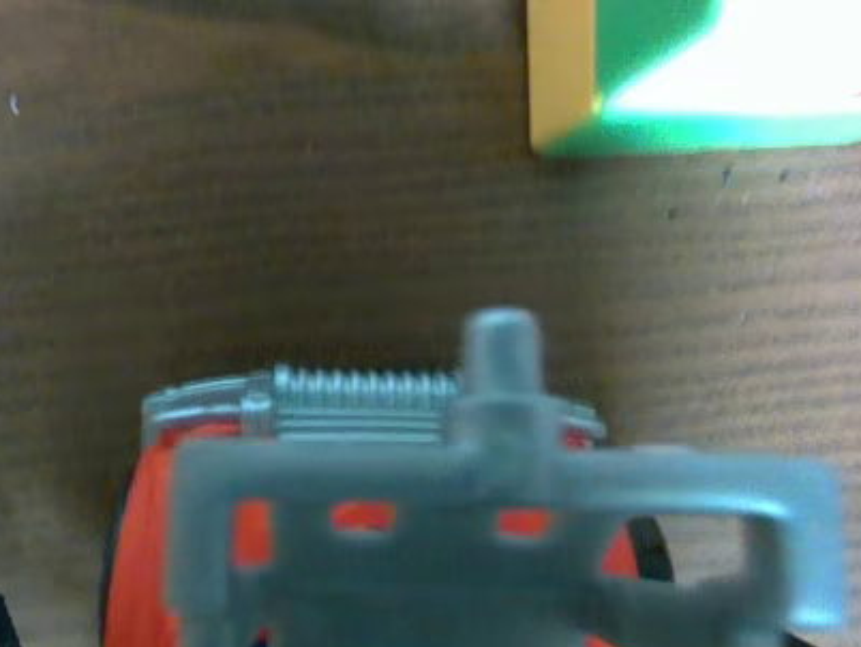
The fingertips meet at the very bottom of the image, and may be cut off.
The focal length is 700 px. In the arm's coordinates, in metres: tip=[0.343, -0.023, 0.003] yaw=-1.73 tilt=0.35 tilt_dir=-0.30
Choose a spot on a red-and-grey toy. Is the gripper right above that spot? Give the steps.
Red-and-grey toy: pixel (140, 622)
Where the gripper would land: (325, 633)
Error right in the picture ≈ -0.022 m
Error up in the picture ≈ 0.008 m
Picture right, in the arm's axes = (cos(yaw), sin(yaw)) = (cos(-1.73), sin(-1.73)) = (-0.159, -0.987)
Picture up, in the arm's axes = (-sin(yaw), cos(yaw)) = (0.987, -0.159)
Move = error right · picture right + error up · picture up = -0.022 · (-0.159, -0.987) + 0.008 · (0.987, -0.159) = (0.011, 0.020) m
Target = tip + move = (0.343, -0.023) + (0.011, 0.020) = (0.354, -0.003) m
Length of the move = √(0.011² + 0.020²) = 0.023 m
Lined up (within 0.02 m)? 0.023 ≥ 0.02, so no
